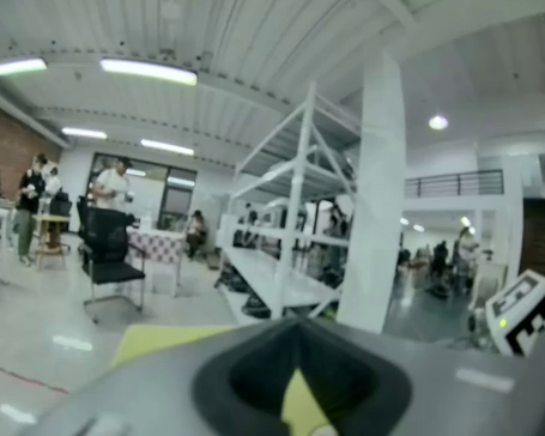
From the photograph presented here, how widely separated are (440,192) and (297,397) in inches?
285.24

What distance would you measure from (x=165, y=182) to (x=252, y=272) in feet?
13.717

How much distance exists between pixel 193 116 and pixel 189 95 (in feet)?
2.140

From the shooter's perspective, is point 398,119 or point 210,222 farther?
point 210,222

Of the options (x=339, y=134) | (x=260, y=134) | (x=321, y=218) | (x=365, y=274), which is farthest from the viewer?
(x=321, y=218)

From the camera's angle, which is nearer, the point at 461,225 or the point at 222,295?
the point at 222,295

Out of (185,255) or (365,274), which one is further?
(185,255)

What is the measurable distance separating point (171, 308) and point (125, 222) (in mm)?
1059

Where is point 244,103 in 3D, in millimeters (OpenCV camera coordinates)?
(-464, -1815, 2633)

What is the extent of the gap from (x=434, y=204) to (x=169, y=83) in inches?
305.18

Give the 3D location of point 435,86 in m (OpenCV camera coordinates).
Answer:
(2.940, -2.550, 2.175)

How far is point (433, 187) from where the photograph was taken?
16.128ft

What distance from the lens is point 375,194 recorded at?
0.961 metres

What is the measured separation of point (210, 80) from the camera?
6.569ft

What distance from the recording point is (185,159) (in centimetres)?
468.2

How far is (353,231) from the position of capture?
1065 mm

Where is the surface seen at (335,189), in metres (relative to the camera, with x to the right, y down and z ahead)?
(0.503, -0.230, 1.377)

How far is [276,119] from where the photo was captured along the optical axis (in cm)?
293.8

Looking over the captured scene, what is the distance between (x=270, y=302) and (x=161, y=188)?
469.2 cm

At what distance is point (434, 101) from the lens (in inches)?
101.51

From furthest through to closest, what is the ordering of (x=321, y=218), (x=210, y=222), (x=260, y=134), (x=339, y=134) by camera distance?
(x=321, y=218) → (x=210, y=222) → (x=260, y=134) → (x=339, y=134)

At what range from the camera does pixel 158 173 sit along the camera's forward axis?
173.49 inches

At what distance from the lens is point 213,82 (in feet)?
6.629
